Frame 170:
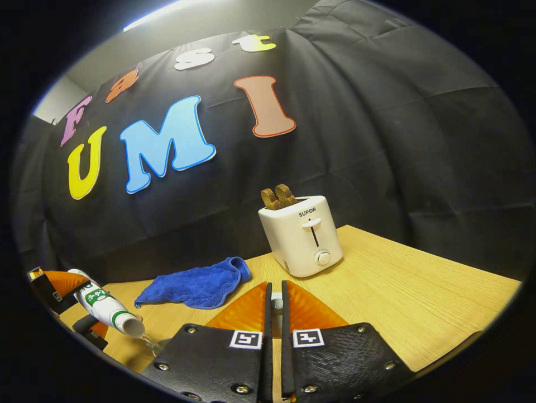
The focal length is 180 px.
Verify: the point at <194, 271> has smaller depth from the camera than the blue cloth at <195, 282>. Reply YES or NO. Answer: NO
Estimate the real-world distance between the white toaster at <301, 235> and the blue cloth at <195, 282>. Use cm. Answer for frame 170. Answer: about 31.1 cm
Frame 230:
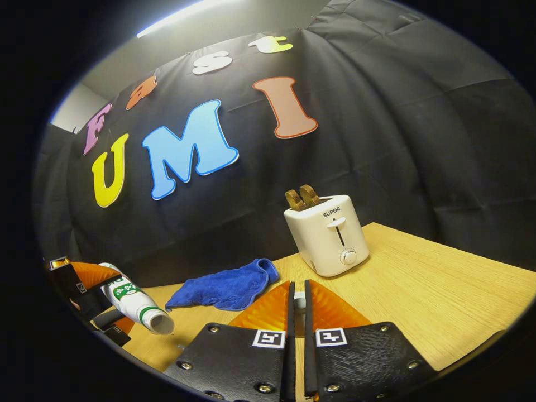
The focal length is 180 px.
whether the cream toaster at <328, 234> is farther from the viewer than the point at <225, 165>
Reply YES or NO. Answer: NO
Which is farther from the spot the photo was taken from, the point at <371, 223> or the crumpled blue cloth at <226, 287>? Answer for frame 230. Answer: the point at <371, 223>
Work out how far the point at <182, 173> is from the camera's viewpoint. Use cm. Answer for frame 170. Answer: about 53.3 cm
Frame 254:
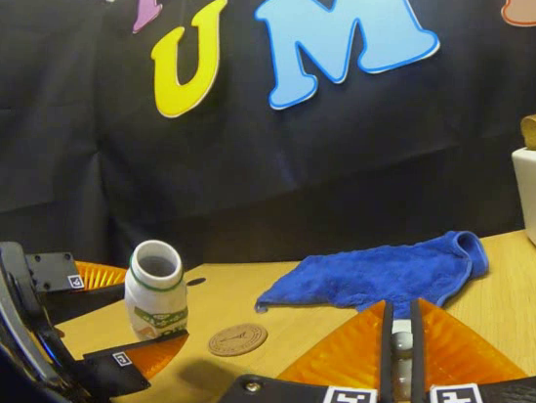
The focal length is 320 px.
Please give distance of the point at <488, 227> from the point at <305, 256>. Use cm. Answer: about 40.7 cm
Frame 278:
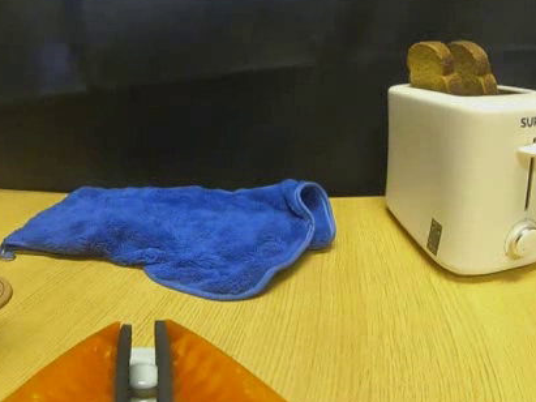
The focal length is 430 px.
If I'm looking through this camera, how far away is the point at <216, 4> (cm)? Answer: about 49.2 cm
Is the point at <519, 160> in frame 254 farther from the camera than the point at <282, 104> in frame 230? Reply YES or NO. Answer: NO
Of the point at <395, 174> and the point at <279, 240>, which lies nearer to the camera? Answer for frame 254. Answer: the point at <395, 174>
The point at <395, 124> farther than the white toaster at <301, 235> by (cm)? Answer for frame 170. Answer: about 9.4 cm
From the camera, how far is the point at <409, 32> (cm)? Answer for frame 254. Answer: about 45.1 cm
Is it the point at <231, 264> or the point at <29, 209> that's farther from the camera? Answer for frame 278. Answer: the point at <29, 209>
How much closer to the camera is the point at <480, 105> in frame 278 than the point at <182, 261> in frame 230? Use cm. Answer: 29.3 cm
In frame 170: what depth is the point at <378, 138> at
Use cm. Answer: about 49.0 cm
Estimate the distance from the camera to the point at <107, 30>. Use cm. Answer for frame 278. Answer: about 50.7 cm
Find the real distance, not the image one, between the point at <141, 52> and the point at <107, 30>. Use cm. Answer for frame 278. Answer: about 6.5 cm
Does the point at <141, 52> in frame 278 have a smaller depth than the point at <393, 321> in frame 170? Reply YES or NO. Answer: NO
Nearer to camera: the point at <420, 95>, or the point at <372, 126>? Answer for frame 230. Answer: the point at <420, 95>
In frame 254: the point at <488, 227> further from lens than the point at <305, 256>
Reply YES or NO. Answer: NO
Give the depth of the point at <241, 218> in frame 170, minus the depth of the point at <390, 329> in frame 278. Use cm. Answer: 28.6 cm
